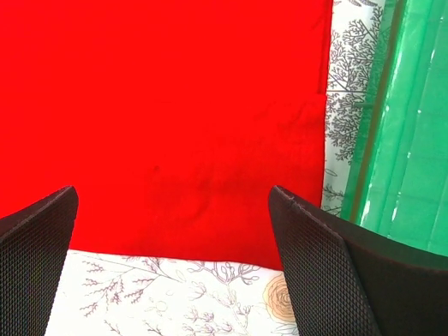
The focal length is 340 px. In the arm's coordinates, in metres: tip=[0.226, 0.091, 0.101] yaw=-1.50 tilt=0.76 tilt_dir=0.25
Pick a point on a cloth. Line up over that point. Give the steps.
Cloth: pixel (146, 75)
Going straight down, the gripper lands at: (194, 162)
Gap right in the picture: about -0.034 m
Gap up in the picture: about 0.060 m
Picture right, in the arm's axes = (cos(yaw), sin(yaw)) = (cos(-1.50), sin(-1.50)) = (0.071, -0.997)
Picture up, in the arm's axes = (-sin(yaw), cos(yaw)) = (0.997, 0.071)
Move = gap right * picture right + gap up * picture up = -0.034 * (0.071, -0.997) + 0.060 * (0.997, 0.071) = (0.057, 0.038) m
Goal = tip + move = (0.226, 0.091) + (0.057, 0.038) = (0.283, 0.129) m
Length of the move = sqrt(0.057^2 + 0.038^2) = 0.069 m
Lined up already (within 0.02 m)? 0.069 >= 0.02, so no
